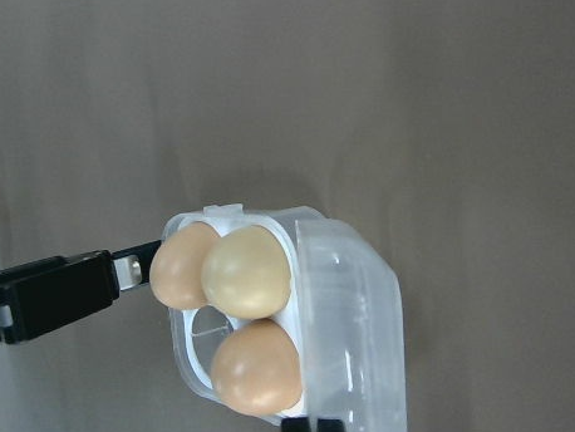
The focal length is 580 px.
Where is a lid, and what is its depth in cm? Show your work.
Position in the image: (349, 293)
Edges: (302, 331), (401, 326)
Span in the image = √((401 - 302)² + (331 - 326)²) = 99 px
Actual span ≈ 3.7 cm
Distance from the camera = focal length · actual span / span in the image = 580 · 3.7 / 99 = 21.7 cm
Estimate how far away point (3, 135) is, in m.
0.58
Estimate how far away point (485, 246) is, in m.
0.24
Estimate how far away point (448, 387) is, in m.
0.25
